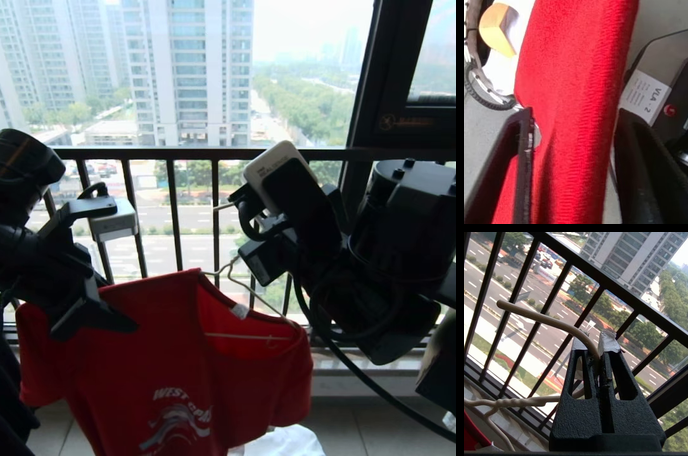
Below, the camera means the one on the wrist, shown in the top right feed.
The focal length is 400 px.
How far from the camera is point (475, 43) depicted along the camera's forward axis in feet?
2.964

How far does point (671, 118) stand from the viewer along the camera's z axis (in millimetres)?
956

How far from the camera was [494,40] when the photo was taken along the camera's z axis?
883mm

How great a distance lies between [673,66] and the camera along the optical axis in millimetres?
1000

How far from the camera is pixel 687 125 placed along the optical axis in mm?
970

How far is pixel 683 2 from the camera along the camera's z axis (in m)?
1.305

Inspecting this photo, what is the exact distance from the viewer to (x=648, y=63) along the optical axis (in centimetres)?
99.5
